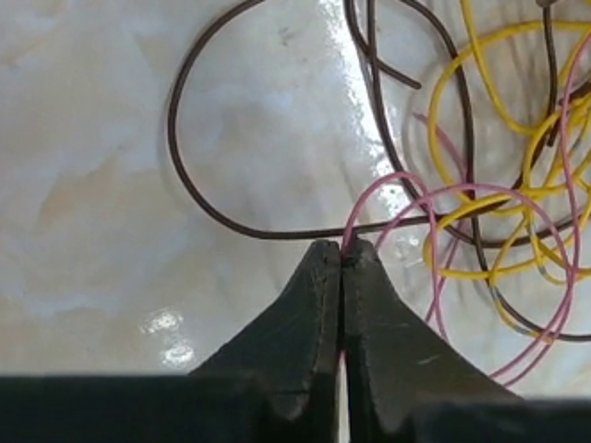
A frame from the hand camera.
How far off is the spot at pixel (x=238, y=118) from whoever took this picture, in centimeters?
16.5 centimeters from the camera.
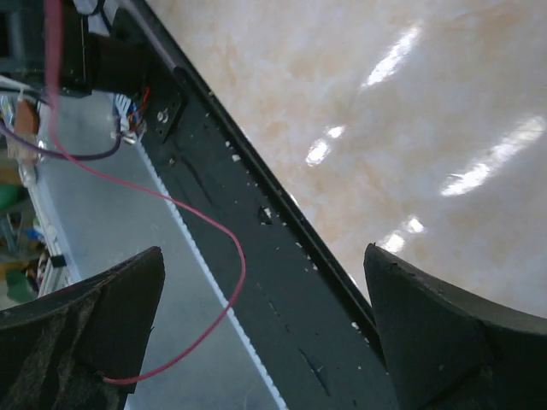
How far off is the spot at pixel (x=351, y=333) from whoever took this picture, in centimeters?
25.8 centimeters from the camera.
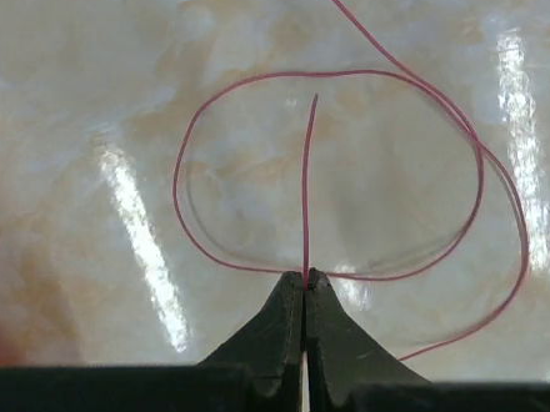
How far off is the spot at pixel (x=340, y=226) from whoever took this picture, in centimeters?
18.6 centimeters from the camera.
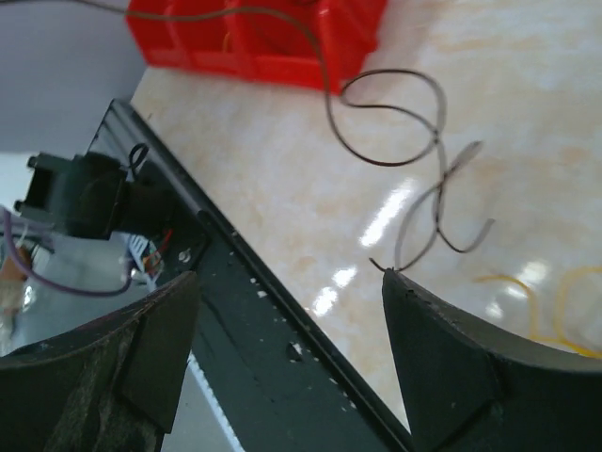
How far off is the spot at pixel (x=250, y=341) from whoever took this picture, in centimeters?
35.3 centimeters from the camera.
